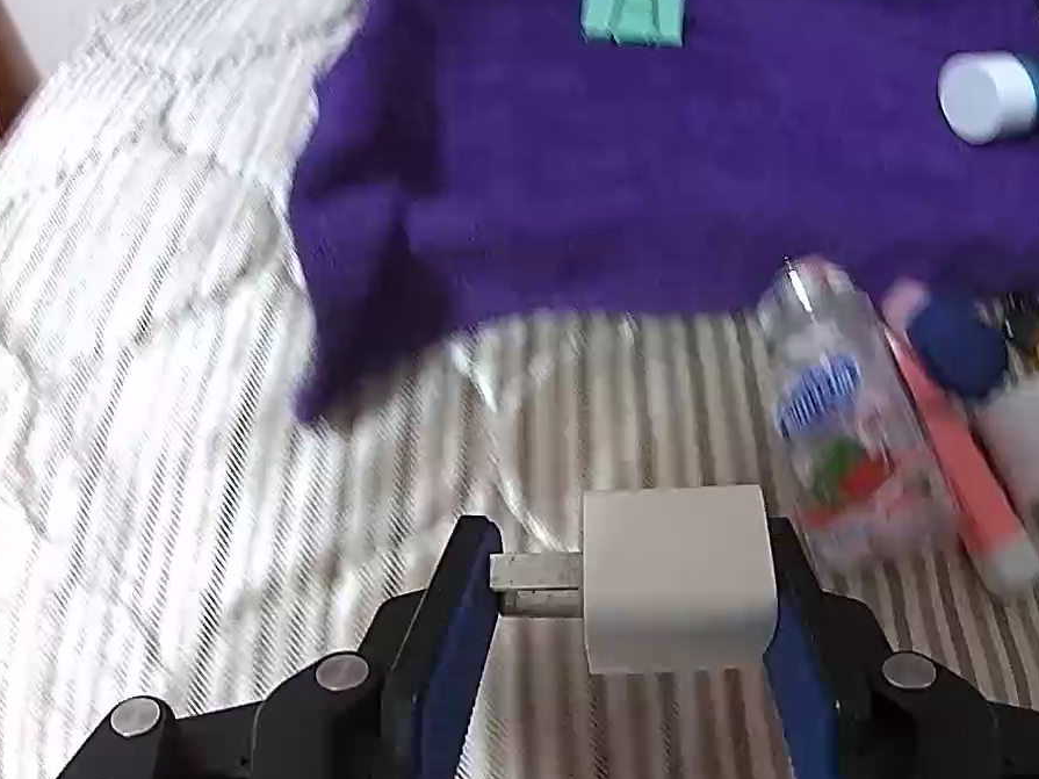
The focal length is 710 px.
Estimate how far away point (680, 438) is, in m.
0.19
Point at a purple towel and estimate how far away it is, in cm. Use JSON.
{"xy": [489, 164], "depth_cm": 23.1}
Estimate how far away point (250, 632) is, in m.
0.15
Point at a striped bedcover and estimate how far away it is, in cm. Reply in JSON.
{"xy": [101, 504], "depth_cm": 15.6}
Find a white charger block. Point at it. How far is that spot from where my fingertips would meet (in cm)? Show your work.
Where the fingertips would meet: at (622, 540), depth: about 13.1 cm
White charger block: at (676, 567), depth: about 9.8 cm
Forward = object depth - fingertip depth = 9.8 - 13.1 = -3.3 cm
Right of the fingertips: about 0.8 cm
Down from the fingertips: about -0.5 cm
Straight-line distance = sqrt(forward^2 + right^2 + down^2) = sqrt((-3.3)^2 + 0.8^2 + (-0.5)^2) = 3.4 cm
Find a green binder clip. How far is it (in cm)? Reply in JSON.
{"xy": [623, 12], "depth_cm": 27.5}
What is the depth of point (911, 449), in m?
0.15
